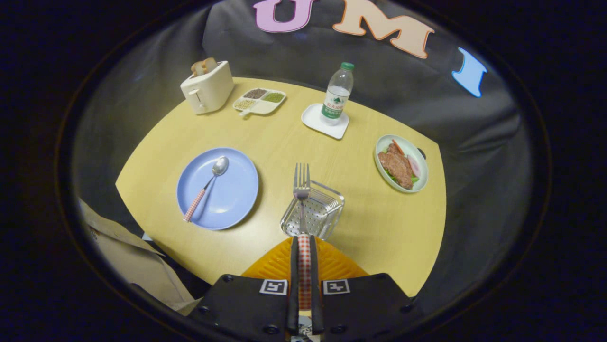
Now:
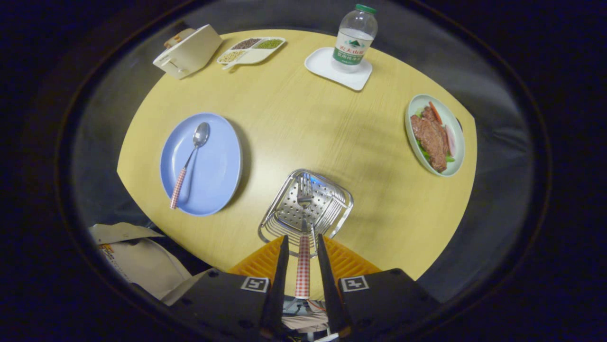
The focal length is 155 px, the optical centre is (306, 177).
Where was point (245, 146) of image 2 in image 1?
[260, 177]
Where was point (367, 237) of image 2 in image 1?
[360, 249]
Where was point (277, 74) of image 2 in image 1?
[281, 127]
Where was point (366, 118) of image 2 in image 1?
[346, 159]
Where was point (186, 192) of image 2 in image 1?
[200, 210]
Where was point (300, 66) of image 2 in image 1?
[298, 120]
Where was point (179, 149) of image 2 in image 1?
[198, 176]
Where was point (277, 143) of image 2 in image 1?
[282, 177]
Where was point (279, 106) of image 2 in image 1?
[283, 151]
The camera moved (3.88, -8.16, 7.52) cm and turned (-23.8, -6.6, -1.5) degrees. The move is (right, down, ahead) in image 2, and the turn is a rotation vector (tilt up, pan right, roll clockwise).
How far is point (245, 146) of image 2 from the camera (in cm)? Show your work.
In image 1: (260, 177)
Lens distortion: too large to triangulate
Depth by eye ≈ 27.0 cm
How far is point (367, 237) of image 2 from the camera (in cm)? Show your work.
In image 1: (360, 249)
Lens distortion: too large to triangulate
Depth by eye ≈ 27.4 cm
